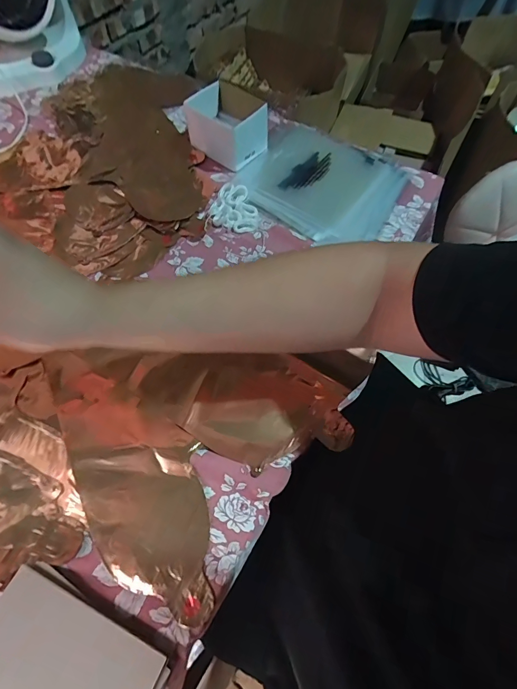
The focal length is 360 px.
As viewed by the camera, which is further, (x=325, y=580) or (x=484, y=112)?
(x=484, y=112)

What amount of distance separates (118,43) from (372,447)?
1375 millimetres

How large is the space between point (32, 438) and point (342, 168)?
62.0 cm

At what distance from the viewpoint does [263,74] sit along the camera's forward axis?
1.532m

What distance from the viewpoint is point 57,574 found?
0.349 meters

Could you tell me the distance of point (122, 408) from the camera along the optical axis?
430 millimetres

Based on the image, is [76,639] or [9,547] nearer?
[76,639]

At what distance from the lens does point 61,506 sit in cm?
38.1

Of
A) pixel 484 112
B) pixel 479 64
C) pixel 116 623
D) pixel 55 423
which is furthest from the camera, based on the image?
pixel 479 64

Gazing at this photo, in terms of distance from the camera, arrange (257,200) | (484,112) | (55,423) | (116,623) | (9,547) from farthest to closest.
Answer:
(484,112) → (257,200) → (55,423) → (9,547) → (116,623)

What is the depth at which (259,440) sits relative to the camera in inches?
16.20

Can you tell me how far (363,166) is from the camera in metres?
0.627

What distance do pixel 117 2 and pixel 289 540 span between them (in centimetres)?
144.8

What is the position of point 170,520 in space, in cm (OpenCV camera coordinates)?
(-9.3, 18.7, 37.8)

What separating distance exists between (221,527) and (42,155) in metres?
0.690

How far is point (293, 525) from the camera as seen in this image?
393 millimetres

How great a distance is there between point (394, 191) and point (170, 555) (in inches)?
25.31

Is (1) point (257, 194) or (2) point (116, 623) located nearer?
(2) point (116, 623)

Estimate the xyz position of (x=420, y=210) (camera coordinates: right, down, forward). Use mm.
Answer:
(272, -224, 597)

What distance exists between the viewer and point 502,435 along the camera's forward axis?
0.250 meters

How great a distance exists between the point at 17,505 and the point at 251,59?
1756 millimetres

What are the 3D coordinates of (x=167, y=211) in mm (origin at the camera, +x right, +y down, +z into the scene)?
(-152, -222, 594)

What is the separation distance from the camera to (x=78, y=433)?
41.7 centimetres
